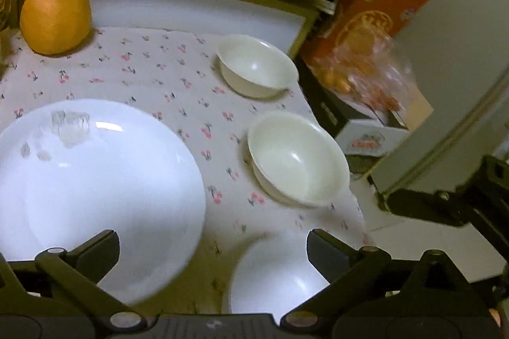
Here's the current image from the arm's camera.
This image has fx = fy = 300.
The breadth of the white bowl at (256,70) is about 108 millimetres.
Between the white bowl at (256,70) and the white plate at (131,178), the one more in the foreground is the white plate.
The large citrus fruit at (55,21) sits 277 millimetres from the camera.
